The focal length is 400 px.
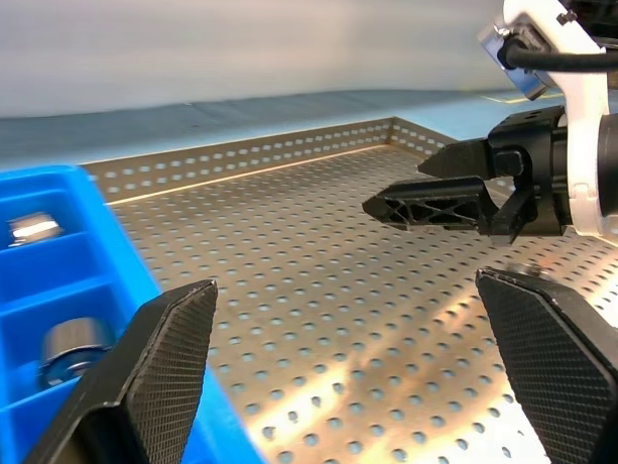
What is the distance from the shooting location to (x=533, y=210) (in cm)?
19.8

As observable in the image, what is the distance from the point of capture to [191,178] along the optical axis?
390 millimetres

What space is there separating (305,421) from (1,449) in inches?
4.78

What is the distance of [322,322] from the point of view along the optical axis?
25.1 cm

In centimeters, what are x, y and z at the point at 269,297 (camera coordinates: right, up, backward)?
(-2.6, -4.4, -26.5)

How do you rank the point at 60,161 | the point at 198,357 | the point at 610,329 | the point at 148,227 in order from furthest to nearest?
the point at 60,161 → the point at 148,227 → the point at 198,357 → the point at 610,329

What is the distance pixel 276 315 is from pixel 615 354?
0.673 ft

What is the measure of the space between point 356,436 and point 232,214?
22.0 centimetres

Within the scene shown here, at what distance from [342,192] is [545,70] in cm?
26.6

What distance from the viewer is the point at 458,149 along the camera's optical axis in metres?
0.246

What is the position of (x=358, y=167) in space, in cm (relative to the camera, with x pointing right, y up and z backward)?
(5.9, 7.6, -47.2)

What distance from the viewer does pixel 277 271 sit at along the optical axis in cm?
29.1

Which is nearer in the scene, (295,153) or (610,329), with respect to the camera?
(610,329)

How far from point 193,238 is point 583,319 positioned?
282 millimetres

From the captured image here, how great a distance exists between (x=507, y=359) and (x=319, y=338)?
0.516 feet

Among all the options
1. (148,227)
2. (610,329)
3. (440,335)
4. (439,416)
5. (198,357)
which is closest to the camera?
(610,329)

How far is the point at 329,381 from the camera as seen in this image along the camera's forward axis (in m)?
0.214

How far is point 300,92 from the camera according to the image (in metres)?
0.710

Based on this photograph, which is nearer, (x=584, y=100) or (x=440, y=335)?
(x=584, y=100)

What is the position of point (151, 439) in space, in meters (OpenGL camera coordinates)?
(-0.026, -0.035, -0.065)

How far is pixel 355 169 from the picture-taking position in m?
0.465

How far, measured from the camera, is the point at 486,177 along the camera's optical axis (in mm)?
233

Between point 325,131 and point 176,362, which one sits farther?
point 325,131
